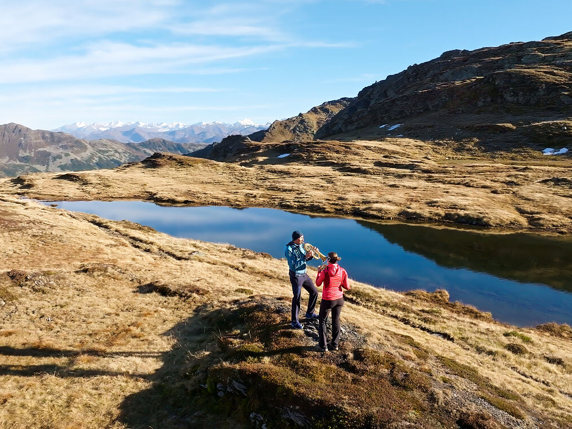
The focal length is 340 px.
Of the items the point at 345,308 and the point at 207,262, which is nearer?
the point at 345,308

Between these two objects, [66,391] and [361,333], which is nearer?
[66,391]

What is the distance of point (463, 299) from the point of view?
30.1 metres

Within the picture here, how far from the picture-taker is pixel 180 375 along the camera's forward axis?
1378 cm

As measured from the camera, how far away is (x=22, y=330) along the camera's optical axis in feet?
59.2

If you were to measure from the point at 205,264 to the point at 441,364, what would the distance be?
2396cm

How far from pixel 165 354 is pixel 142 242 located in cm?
2925

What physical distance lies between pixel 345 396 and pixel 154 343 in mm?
10524

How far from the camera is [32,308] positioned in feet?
67.7

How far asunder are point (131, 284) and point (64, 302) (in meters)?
4.36

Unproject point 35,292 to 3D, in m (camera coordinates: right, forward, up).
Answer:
(-15.96, 22.72, -5.01)

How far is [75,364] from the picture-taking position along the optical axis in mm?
14820

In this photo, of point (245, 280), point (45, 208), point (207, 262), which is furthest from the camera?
point (45, 208)

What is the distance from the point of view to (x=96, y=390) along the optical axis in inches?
517

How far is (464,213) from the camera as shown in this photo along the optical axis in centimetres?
5846

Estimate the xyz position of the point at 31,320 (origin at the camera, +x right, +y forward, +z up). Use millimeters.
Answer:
(-13721, 19241, -5776)

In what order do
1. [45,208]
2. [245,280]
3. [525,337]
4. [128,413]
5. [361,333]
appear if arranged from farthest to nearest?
[45,208] → [245,280] → [525,337] → [361,333] → [128,413]

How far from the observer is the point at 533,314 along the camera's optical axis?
26963 millimetres

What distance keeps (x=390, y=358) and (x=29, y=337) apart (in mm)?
17061

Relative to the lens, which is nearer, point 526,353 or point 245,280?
point 526,353

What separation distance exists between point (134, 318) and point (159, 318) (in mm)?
1347

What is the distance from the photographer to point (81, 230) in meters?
45.2

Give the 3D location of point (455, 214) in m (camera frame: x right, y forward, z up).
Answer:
(30.31, 58.79, -0.09)
